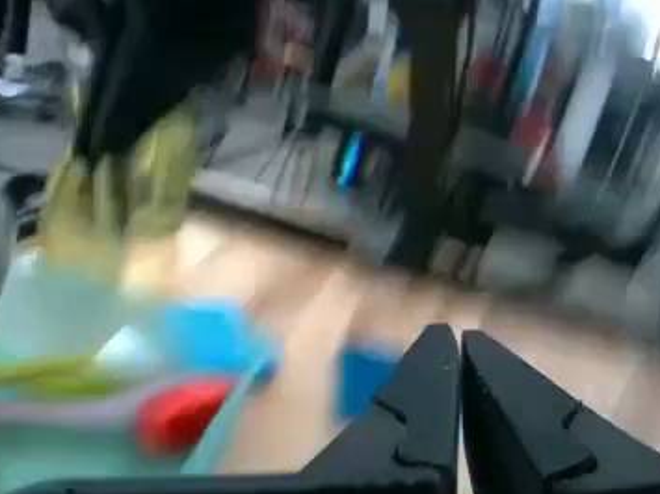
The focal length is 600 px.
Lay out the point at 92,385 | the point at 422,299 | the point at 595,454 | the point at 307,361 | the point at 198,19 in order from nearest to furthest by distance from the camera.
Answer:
the point at 595,454 → the point at 198,19 → the point at 92,385 → the point at 307,361 → the point at 422,299

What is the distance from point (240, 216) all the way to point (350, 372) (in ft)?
1.416

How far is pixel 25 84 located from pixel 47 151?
1224 mm

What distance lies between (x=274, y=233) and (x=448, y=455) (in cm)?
87.6

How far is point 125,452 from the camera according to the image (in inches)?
15.58

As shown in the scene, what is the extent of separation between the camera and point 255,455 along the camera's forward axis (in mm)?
461

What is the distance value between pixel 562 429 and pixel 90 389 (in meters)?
0.393

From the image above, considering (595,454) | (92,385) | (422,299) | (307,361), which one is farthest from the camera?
(422,299)

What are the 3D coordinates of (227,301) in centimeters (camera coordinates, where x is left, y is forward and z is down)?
(11.2, 69.5, 6.2)

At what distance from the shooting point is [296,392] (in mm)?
560

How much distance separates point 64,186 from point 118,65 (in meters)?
0.340

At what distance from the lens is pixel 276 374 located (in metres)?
0.580

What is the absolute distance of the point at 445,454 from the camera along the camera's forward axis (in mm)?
62

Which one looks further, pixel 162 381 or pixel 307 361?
pixel 307 361

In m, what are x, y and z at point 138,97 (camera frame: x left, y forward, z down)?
(0.076, 0.256, -0.061)

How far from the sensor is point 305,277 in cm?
80.8

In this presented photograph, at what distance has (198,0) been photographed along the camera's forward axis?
25.1cm

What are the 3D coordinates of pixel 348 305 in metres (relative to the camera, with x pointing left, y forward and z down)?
(-0.026, 0.760, 0.073)

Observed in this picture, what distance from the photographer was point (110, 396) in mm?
410

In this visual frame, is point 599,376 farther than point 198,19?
Yes

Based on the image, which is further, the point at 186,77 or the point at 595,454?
the point at 186,77

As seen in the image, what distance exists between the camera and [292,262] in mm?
844

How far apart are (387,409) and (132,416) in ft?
1.209
